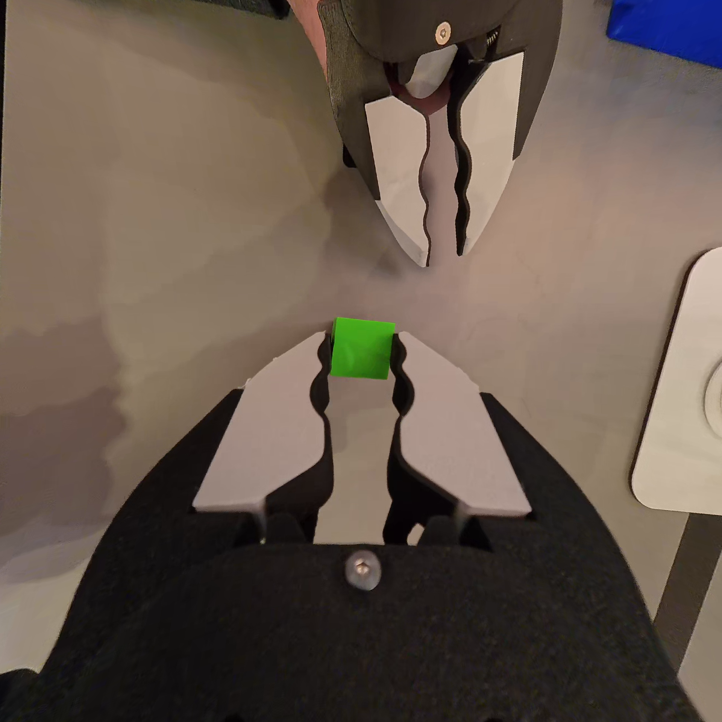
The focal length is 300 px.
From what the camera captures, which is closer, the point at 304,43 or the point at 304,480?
the point at 304,480

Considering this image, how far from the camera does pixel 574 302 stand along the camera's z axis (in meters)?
0.242

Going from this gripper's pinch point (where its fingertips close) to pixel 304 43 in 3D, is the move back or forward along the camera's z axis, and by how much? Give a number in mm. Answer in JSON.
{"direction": "forward", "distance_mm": 57}

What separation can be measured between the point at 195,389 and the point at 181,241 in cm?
10.5

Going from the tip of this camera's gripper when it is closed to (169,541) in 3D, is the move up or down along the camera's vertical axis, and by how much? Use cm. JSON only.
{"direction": "down", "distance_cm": 4.4}

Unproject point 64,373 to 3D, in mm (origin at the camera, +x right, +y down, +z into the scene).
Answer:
(-208, 9, 212)

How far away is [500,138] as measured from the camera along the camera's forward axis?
14.6cm

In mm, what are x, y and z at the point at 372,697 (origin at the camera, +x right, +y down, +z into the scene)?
(1, 42, 38)

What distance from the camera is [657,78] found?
0.737ft

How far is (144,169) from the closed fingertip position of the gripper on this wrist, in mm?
194

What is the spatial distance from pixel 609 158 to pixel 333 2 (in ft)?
0.761

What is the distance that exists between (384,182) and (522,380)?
0.608ft

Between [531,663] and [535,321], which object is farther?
[535,321]

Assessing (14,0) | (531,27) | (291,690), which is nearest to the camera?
(291,690)

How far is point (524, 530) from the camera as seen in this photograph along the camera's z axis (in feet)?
0.193

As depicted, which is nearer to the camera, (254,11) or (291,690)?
(291,690)

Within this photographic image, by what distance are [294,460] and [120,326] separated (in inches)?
8.40

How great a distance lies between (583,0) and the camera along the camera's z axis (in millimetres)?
212

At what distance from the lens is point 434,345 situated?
0.776 ft

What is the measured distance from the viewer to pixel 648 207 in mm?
237

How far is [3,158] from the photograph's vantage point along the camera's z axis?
0.192m

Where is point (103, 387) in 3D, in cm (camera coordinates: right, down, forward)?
(-18.4, 1.9, 21.6)

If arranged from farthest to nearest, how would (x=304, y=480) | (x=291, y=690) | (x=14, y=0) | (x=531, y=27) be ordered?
(x=14, y=0) > (x=531, y=27) > (x=304, y=480) > (x=291, y=690)

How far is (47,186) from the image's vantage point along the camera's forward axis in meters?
0.196

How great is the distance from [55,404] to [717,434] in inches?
20.97

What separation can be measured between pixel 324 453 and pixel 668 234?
0.329m

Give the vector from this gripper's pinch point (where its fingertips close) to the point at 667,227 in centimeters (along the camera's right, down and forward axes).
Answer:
(24.3, -9.6, 9.8)
